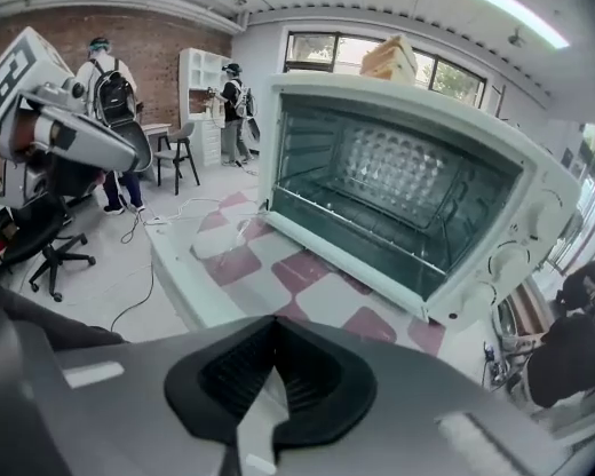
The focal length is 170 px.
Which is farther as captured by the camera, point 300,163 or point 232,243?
point 300,163

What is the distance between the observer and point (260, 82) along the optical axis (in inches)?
97.93

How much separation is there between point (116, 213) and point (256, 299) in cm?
205.5

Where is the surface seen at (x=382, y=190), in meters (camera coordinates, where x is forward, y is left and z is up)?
(0.414, -0.218, 0.118)

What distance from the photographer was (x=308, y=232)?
1.003ft

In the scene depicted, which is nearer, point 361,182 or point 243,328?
point 243,328

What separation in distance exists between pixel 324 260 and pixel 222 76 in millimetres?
3923

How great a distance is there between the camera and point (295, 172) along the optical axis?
0.34 meters

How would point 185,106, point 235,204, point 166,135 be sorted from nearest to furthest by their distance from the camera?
point 235,204 → point 166,135 → point 185,106

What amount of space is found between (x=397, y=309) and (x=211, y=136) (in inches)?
124.83

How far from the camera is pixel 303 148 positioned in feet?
1.05

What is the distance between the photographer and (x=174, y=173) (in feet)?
6.97

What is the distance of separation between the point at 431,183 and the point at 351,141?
21.7 cm

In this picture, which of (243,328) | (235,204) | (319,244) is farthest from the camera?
(235,204)

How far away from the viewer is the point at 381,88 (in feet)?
0.45

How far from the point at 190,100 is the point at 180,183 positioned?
1663mm

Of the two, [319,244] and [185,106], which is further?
[185,106]

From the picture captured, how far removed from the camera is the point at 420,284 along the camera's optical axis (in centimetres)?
22.3

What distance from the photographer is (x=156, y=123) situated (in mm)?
1817

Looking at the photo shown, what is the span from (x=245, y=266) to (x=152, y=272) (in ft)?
3.58

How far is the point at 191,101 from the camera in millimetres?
2118

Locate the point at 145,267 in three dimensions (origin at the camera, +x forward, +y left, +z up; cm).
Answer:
(91.9, 102.8, -21.4)

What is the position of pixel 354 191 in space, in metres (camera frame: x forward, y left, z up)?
(0.458, -0.156, 0.125)
